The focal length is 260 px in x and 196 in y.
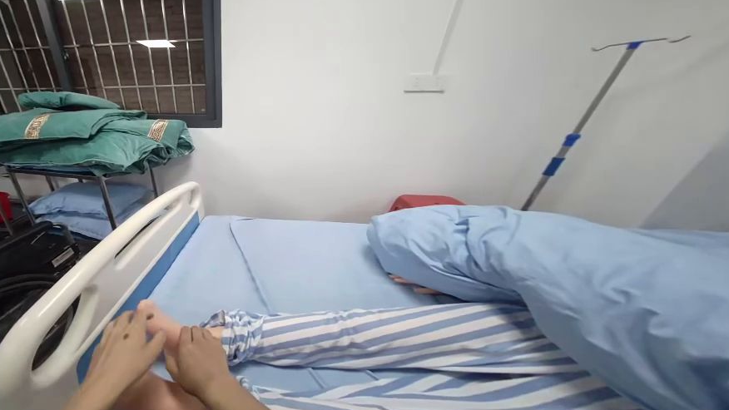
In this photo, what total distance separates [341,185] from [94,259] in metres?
1.147

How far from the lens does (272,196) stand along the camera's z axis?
1.231 metres

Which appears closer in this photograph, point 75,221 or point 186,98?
point 75,221

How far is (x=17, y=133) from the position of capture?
542mm

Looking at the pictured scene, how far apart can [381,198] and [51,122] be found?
5.197 ft

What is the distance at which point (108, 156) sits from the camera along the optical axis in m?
0.623

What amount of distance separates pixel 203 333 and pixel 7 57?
2.213 m

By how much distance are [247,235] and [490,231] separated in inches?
26.79

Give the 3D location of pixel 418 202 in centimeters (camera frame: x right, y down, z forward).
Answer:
(24.6, -2.4, 163.1)

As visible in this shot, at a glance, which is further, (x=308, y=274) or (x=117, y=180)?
(x=117, y=180)

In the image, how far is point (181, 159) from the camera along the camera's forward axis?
4.102 ft

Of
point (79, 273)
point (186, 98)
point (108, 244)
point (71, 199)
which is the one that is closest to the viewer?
point (79, 273)

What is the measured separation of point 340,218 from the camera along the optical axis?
1.397 meters

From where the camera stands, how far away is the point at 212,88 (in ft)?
3.491

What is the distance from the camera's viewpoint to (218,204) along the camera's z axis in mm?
1238

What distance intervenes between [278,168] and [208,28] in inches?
35.85

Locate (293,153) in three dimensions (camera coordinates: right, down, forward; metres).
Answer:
(-0.305, -0.326, 1.237)

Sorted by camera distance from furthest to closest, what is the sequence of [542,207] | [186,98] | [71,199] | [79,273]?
[542,207], [186,98], [71,199], [79,273]

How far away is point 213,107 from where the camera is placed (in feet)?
3.641

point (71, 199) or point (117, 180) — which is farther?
point (117, 180)

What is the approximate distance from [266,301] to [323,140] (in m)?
0.942

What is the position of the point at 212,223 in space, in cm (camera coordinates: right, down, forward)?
(-57.6, 11.3, 94.6)

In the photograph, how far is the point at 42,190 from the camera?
1.019m
